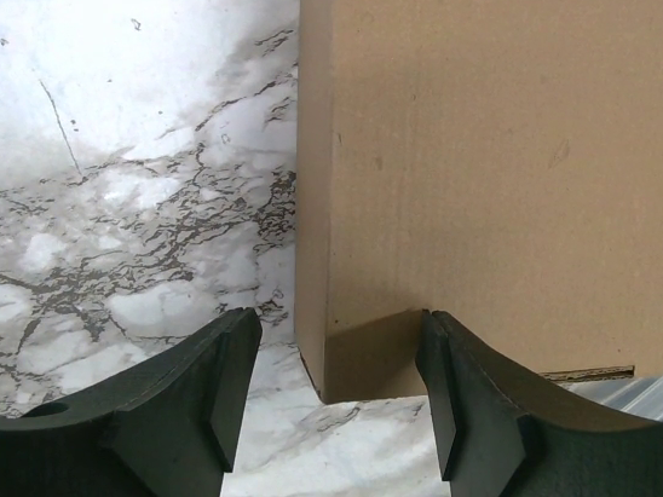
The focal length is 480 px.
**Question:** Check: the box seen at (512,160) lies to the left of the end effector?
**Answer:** no

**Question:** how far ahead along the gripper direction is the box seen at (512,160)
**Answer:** 1.5 in along the approach axis.

